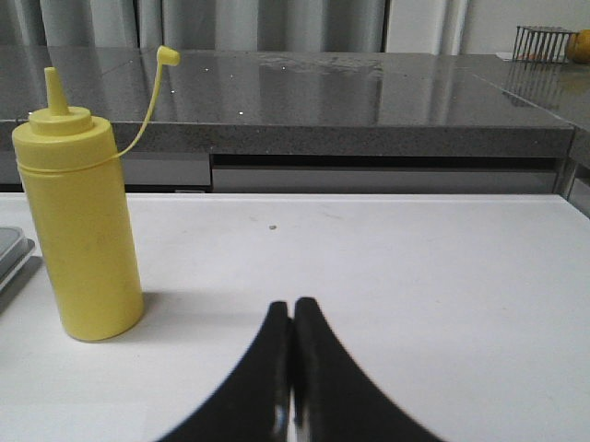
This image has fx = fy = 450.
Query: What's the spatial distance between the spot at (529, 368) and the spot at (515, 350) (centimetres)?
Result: 1.9 cm
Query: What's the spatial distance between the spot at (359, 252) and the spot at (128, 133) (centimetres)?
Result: 31.8 cm
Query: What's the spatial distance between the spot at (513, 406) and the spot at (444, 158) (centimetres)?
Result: 37.6 cm
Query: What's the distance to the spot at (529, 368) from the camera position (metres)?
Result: 0.339 m
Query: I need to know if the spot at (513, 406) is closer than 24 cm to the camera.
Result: no
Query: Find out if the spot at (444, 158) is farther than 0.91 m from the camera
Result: no
